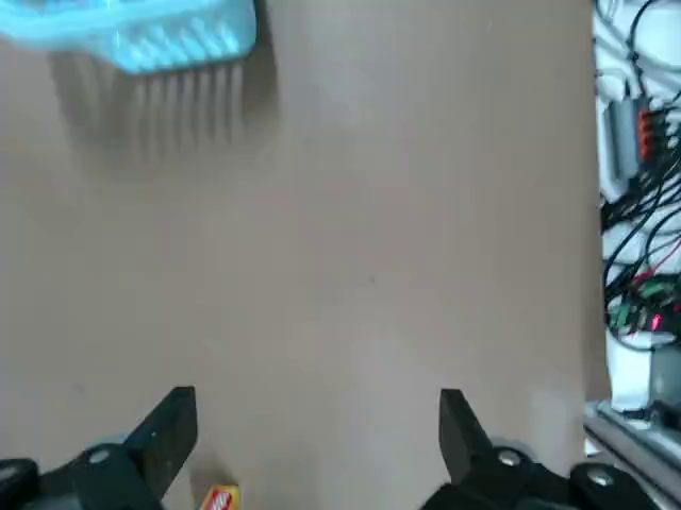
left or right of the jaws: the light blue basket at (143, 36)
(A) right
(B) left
B
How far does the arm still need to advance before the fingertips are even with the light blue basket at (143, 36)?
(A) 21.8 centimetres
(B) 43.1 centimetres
A
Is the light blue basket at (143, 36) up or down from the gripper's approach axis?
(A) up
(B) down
A
